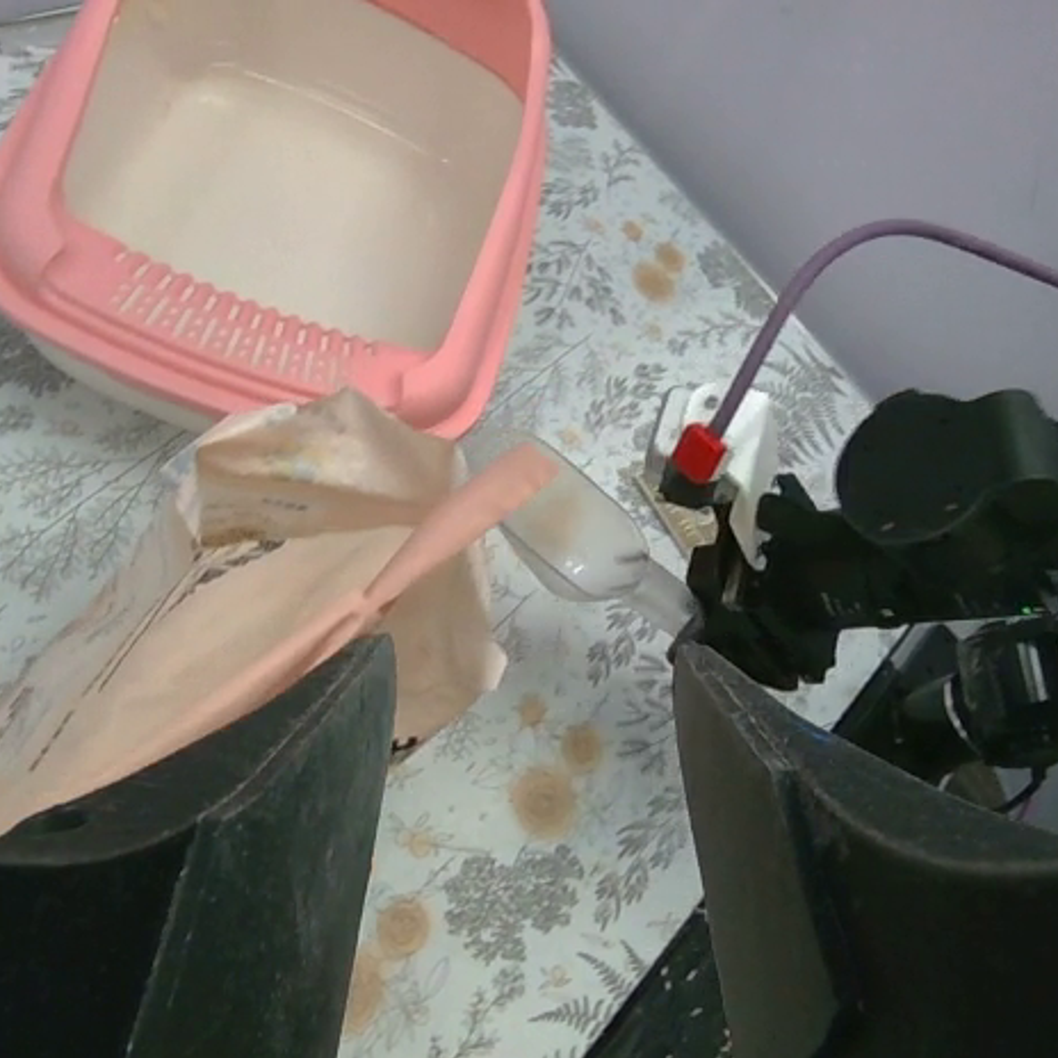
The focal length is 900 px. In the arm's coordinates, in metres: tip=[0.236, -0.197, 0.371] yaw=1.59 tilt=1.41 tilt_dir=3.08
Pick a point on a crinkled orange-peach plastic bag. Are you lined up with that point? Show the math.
Crinkled orange-peach plastic bag: at (251, 609)
Where the gripper would land if it went straight down: (236, 917)
Offset right in the image ≈ -0.036 m
Offset up in the image ≈ 0.056 m
Image right, in the arm's axes = (cos(yaw), sin(yaw)) = (cos(1.59), sin(1.59)) = (-0.019, 1.000)
Image up, in the arm's axes = (-sin(yaw), cos(yaw)) = (-1.000, -0.019)
Move = offset right × image right + offset up × image up = -0.036 × (-0.019, 1.000) + 0.056 × (-1.000, -0.019) = (-0.055, -0.037) m
Goal = tip + move = (0.236, -0.197) + (-0.055, -0.037) = (0.181, -0.234) m
Length of the move = √((-0.055)² + (-0.037)²) = 0.066 m
Lined up (within 0.02 m)? 0.066 ≥ 0.02, so no
